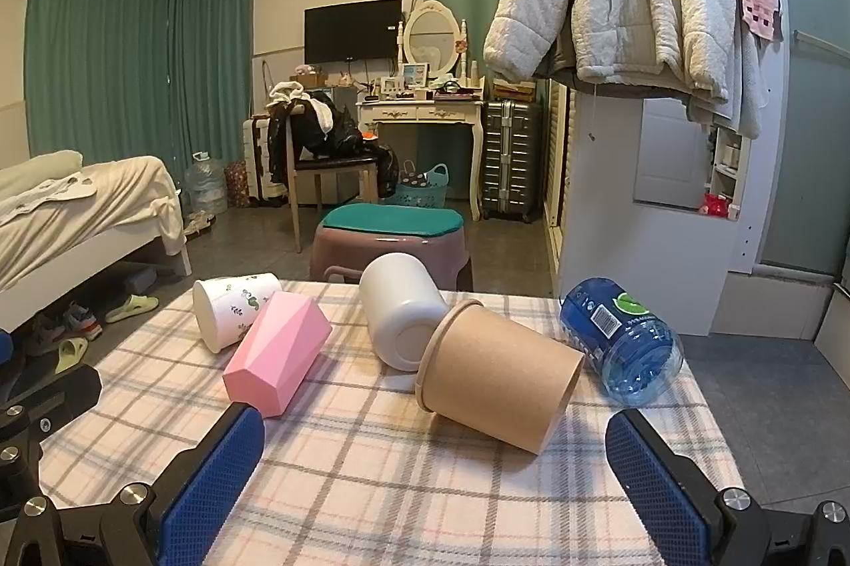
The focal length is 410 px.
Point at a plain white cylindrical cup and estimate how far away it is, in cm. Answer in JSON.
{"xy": [405, 306], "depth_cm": 32.2}
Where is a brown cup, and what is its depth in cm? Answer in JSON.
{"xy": [490, 375], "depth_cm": 23.9}
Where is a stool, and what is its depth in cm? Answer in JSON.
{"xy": [353, 234], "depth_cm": 81.9}
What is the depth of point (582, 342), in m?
0.33
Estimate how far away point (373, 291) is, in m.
0.36
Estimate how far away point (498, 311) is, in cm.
43.5
